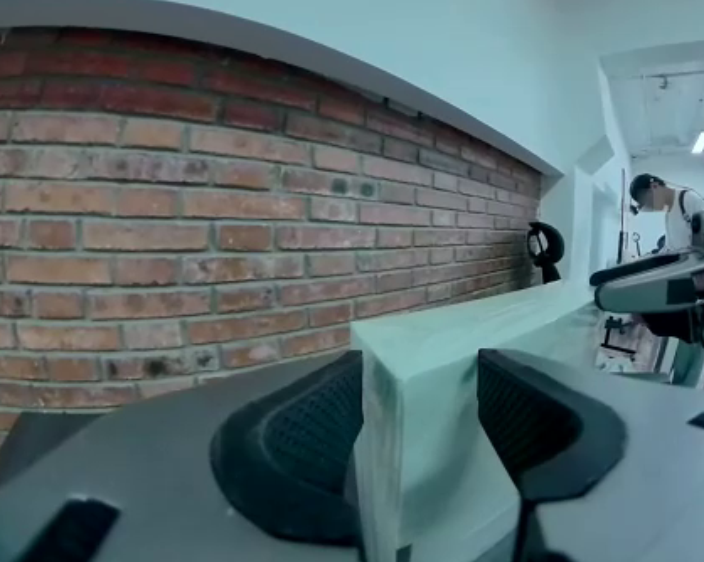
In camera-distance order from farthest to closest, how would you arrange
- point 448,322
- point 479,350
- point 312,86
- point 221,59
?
point 312,86
point 221,59
point 448,322
point 479,350

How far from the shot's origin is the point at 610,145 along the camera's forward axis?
0.75 metres

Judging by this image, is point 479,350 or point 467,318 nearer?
point 479,350

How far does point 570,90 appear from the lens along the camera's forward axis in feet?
2.43

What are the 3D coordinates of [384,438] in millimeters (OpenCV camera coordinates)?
(12, 73, 113)

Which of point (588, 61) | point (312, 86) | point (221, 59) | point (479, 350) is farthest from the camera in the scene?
point (588, 61)

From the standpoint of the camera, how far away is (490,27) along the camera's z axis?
0.47m

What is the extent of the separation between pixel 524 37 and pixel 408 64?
77.1cm

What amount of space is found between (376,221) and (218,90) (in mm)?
446

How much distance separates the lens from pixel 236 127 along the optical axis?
0.43 meters

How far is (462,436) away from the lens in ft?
0.37

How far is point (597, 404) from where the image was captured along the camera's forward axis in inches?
1.78

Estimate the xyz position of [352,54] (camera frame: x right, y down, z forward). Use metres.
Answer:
(-0.024, -0.400, 0.353)

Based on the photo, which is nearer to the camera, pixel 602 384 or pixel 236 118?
pixel 602 384

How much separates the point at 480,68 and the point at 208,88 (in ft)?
2.28

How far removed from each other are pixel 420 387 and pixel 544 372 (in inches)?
1.88

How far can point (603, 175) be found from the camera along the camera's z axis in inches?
53.13

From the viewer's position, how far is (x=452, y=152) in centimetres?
68.5

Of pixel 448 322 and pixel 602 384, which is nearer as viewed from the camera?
pixel 602 384

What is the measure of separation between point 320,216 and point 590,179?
159.1 cm

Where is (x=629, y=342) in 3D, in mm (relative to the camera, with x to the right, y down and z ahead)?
(2482, 764, 1521)

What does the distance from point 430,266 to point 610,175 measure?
8.313ft

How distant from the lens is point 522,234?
1.01 m
